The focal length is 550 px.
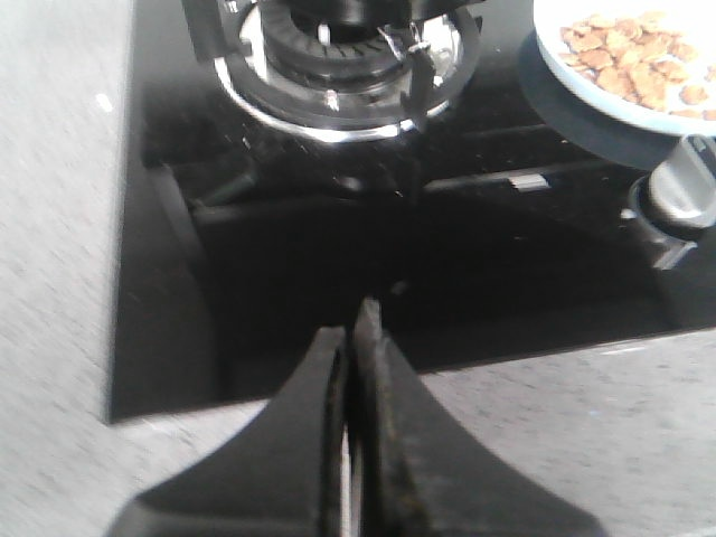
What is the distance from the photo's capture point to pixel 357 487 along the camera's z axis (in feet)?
0.306

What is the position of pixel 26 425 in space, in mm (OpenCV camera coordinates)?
(-150, 82, 250)

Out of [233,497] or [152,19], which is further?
[152,19]

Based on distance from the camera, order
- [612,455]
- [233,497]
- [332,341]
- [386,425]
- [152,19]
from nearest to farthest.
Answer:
1. [233,497]
2. [386,425]
3. [332,341]
4. [612,455]
5. [152,19]

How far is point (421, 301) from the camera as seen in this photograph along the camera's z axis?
0.929ft

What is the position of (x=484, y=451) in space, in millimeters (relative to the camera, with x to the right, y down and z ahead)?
(16, 26, 70)

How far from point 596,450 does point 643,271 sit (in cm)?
10.2

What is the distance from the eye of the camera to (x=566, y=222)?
31.2 cm

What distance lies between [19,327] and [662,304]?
32.6 cm

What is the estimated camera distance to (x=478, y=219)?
0.312 m

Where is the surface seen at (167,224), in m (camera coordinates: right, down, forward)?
(-0.108, -0.011, 0.311)

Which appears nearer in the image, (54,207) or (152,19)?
(54,207)

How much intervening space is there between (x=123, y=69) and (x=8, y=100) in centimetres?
7.7

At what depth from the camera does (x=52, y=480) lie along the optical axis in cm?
23.6

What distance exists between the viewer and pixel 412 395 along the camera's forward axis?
84 mm

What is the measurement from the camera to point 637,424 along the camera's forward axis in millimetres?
250

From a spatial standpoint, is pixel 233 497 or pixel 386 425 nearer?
pixel 233 497

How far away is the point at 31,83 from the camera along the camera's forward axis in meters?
0.380

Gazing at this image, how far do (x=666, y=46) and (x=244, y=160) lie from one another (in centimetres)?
30.3

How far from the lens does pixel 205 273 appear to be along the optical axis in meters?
0.292

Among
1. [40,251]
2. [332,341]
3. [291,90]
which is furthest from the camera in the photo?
[291,90]

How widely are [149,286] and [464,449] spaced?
0.251 metres

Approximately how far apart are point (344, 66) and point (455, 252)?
136 millimetres
